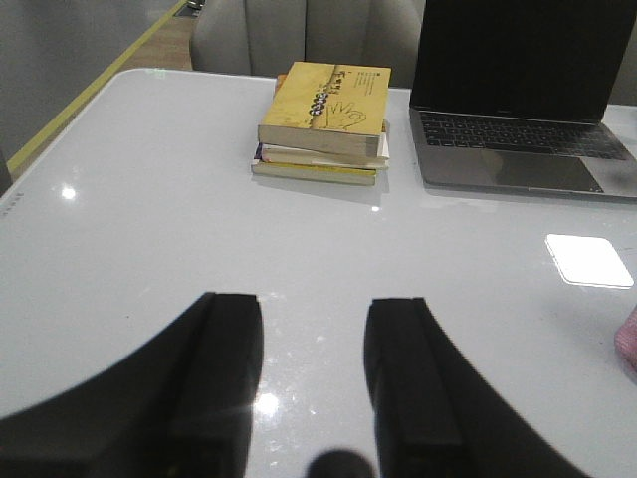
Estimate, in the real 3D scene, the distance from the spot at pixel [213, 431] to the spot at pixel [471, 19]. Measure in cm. 74.0 cm
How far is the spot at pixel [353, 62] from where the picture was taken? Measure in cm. 109.4 cm
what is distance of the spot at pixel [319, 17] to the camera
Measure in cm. 106.8 cm
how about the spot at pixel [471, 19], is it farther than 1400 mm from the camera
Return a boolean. false
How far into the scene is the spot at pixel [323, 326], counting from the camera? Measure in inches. 16.8 in
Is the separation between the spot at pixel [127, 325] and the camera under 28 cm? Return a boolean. false
